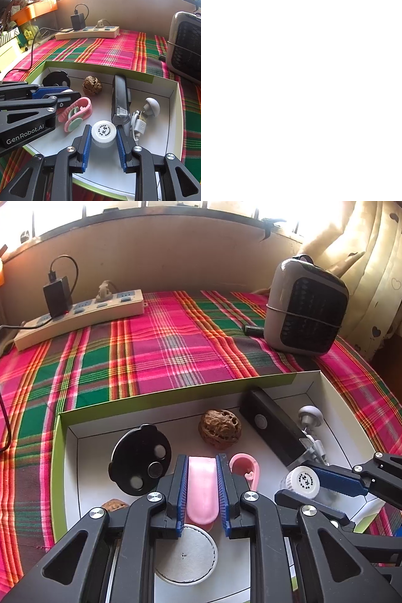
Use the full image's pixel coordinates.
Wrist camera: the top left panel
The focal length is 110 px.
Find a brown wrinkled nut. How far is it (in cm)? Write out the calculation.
Location: (92, 87)
Edges: (87, 76), (96, 94)
Apparent span = sqrt((96 - 87)^2 + (94 - 76)^2) = 20 px
Physical span ≈ 2.8 cm
Distance = focal length * physical span / apparent span = 110 * 2.8 / 20 = 15.4 cm
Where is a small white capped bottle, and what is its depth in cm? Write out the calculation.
Location: (103, 134)
Edges: (100, 147), (106, 120)
Apparent span = sqrt((106 - 100)^2 + (147 - 120)^2) = 28 px
Physical span ≈ 3.0 cm
Distance = focal length * physical span / apparent span = 110 * 3.0 / 28 = 11.8 cm
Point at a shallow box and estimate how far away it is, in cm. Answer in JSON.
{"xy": [96, 66], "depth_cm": 16.4}
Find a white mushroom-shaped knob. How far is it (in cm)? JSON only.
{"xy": [152, 105], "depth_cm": 12.2}
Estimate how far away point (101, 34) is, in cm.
32.3
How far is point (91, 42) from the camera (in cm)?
31.4
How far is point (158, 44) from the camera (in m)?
0.29
